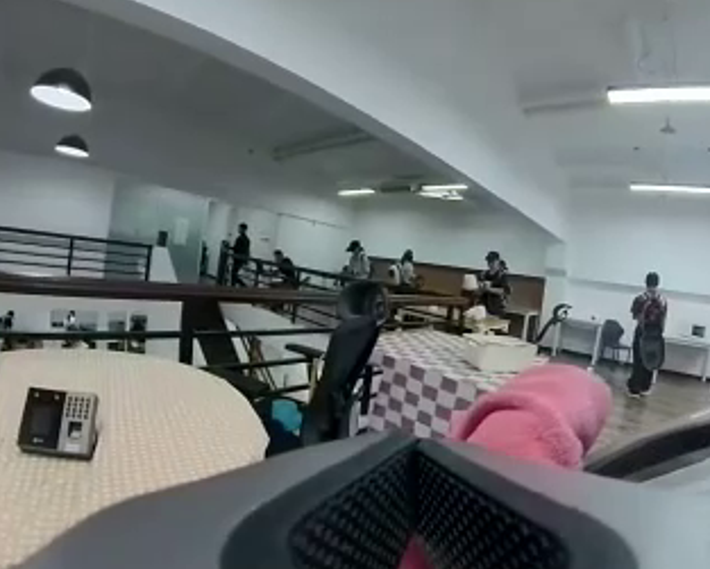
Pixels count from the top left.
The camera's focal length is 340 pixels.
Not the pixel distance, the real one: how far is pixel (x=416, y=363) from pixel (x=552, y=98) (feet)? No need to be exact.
About 13 ft apart.
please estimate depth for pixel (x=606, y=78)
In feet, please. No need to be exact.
I'd estimate 9 ft.
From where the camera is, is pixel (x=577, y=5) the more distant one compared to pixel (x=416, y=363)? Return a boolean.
True
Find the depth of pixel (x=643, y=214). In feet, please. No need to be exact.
Its depth is about 16 ft.
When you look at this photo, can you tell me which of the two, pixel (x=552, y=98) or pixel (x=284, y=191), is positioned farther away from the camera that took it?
Probably pixel (x=284, y=191).
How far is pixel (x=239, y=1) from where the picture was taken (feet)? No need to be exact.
It's roughly 5 ft from the lens.
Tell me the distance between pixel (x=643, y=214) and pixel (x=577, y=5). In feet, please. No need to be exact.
Just about 15 ft.
